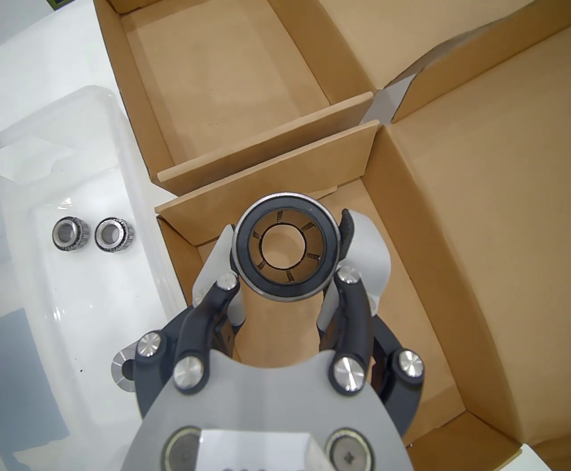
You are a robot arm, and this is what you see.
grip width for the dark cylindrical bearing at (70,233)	0.040 metres
